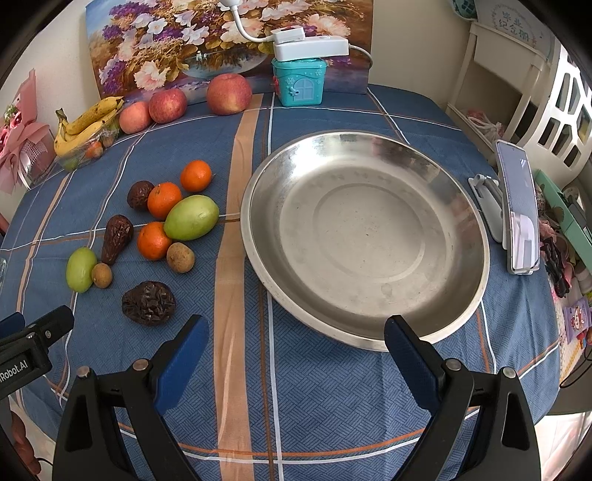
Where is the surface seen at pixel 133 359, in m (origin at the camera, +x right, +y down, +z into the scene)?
(-0.138, 0.090, 0.142)

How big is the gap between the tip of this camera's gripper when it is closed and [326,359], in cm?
4.7

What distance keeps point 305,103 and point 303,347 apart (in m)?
0.35

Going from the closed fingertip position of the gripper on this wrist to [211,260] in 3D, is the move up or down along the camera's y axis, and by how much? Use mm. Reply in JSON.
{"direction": "up", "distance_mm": 31}

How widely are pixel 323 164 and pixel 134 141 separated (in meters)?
0.34

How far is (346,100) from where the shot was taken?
1.091 feet

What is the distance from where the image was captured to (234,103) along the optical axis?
0.928 ft

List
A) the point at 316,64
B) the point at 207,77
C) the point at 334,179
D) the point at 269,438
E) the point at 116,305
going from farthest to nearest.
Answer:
the point at 207,77, the point at 316,64, the point at 334,179, the point at 116,305, the point at 269,438

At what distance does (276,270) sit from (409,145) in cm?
20.6

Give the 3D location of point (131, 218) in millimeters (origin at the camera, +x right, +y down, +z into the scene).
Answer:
(-191, -42, 212)

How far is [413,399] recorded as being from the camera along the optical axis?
5.03 inches

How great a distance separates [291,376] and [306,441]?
52 mm

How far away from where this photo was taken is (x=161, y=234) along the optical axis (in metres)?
0.17

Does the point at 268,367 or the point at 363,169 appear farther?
the point at 363,169

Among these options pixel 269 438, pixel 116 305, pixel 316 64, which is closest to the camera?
pixel 269 438

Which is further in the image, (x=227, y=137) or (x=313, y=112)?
(x=313, y=112)

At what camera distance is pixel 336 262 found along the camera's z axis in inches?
7.30

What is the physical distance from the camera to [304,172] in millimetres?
227

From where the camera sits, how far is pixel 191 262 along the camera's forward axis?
0.17m

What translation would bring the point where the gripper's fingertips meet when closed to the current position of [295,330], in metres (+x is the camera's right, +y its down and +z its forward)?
(-0.001, 0.019, 0.029)

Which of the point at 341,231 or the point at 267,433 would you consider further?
the point at 341,231

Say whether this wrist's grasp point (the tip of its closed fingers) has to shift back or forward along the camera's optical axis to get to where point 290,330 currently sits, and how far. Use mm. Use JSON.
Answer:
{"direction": "forward", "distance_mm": 30}

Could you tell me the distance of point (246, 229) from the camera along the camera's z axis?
0.538 feet

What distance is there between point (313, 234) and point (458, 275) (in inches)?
5.57

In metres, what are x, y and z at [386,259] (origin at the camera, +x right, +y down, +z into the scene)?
(0.079, 0.005, 0.186)

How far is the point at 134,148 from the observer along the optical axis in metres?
0.28

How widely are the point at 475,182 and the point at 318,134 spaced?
23.1 cm
